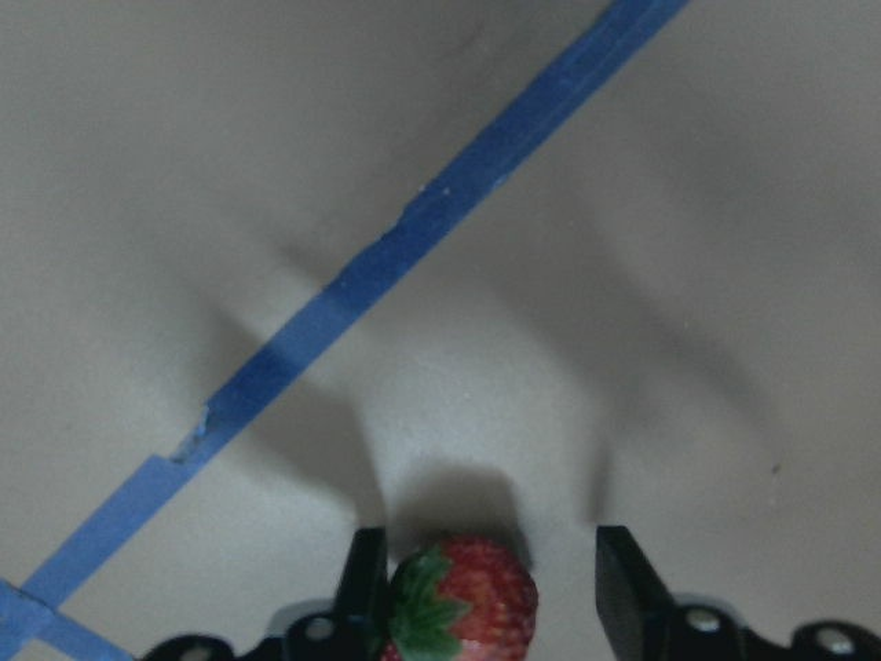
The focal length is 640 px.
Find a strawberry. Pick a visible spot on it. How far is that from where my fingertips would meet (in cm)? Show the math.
Where the fingertips would meet: pixel (491, 563), depth ≈ 16.0 cm
Strawberry: pixel (463, 595), depth ≈ 13.1 cm
Ahead = object depth − fingertip depth = 13.1 − 16.0 = -2.9 cm
Right of the fingertips ≈ -0.8 cm
Down from the fingertips ≈ -0.4 cm
Distance = √(ahead² + right² + down²) = √((-2.9)² + (-0.8)² + (-0.4)²) = 3.0 cm
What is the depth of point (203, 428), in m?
0.136
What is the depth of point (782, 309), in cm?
14.3
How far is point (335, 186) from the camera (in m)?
0.121
